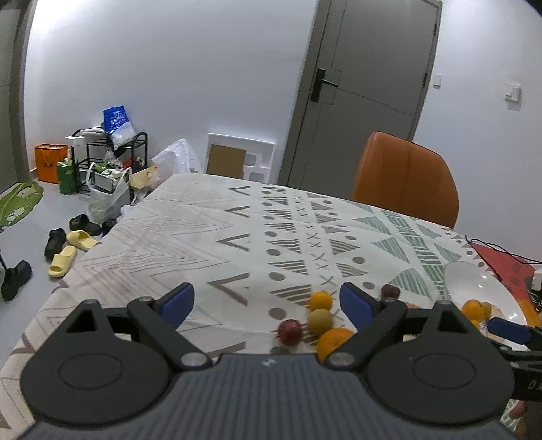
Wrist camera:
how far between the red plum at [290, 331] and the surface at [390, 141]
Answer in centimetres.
75.3 cm

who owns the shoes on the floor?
i can't tell who owns them from the photo.

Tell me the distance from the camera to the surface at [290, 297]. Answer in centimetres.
26.6 cm

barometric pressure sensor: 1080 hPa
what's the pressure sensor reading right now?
the pressure sensor reads 1080 hPa.

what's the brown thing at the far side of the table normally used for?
sitting on

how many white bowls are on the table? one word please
one

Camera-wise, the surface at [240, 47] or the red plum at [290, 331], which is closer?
the red plum at [290, 331]

